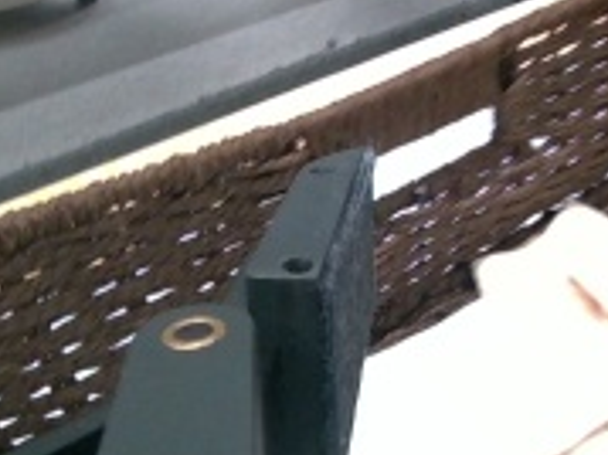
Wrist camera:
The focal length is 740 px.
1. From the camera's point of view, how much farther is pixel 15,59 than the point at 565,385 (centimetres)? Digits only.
145.7
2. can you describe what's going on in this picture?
a dark gripper is reaching toward a brown woven container with a cut-out handle. there's something bright and whitish on the right, and a flat grey surface runs along the top. the photo is a bit blurry and washed out in places.
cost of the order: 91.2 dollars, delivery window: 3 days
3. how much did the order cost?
the order cost 91.2 dollars.
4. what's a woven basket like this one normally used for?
storing or carrying things
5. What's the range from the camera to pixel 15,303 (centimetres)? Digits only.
22.7
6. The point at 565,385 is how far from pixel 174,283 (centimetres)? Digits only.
14.0
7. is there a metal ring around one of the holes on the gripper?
yes, one of the holes has a brassy metal ring around it.
